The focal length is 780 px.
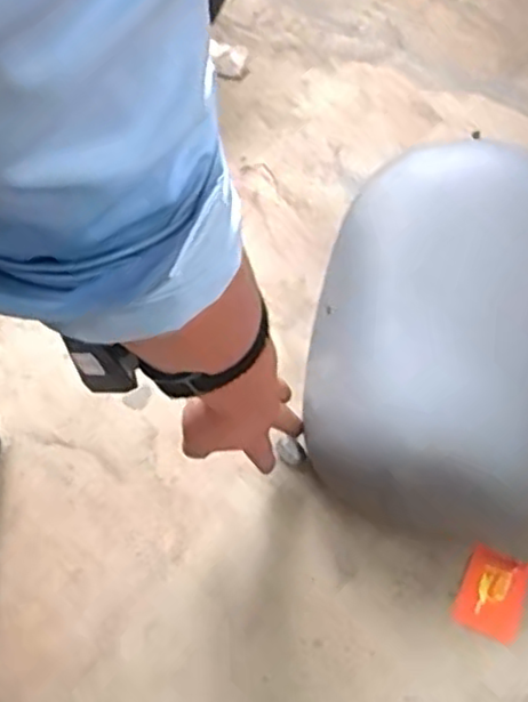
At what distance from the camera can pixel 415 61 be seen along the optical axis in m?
0.966

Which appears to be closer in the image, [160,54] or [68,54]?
[68,54]

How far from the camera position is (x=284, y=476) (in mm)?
693

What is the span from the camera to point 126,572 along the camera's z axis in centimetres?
67.3

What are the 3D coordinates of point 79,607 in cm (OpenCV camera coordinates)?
(-15.4, 21.5, 66.2)

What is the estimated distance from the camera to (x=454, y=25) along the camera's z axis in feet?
3.257

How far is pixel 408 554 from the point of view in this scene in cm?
64.5

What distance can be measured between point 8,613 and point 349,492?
302 millimetres

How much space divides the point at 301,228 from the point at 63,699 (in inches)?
19.98

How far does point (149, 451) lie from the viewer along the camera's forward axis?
72.8 cm

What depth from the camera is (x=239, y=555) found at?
2.189ft

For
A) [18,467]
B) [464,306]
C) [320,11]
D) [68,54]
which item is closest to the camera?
[68,54]

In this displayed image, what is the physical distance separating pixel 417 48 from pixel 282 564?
67.8 centimetres

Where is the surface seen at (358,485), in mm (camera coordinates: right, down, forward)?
(81, 116, 667)

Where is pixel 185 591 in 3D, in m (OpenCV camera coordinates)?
(-0.065, 0.202, 0.656)

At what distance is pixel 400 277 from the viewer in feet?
2.199

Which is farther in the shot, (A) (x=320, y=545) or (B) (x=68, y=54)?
(A) (x=320, y=545)

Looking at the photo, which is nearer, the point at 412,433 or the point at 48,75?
the point at 48,75

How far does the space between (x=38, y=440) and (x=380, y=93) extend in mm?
570

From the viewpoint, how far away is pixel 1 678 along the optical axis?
2.084 ft

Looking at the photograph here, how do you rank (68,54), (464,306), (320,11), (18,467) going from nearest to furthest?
(68,54)
(464,306)
(18,467)
(320,11)

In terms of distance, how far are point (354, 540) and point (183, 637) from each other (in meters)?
0.161

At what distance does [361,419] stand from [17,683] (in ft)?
1.147
